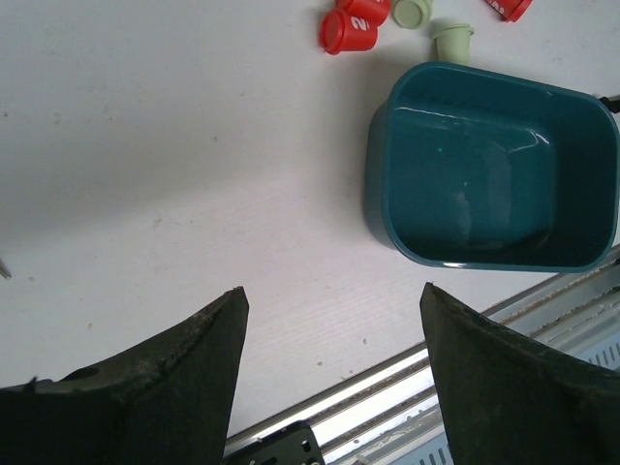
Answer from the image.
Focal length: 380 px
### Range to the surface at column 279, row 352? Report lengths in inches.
13.2

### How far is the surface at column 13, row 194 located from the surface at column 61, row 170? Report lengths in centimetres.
3.7

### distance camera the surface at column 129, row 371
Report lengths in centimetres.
7.4

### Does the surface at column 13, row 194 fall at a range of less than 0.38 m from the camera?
yes

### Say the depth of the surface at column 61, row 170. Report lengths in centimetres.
28.8

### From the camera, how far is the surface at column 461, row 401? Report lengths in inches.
4.1

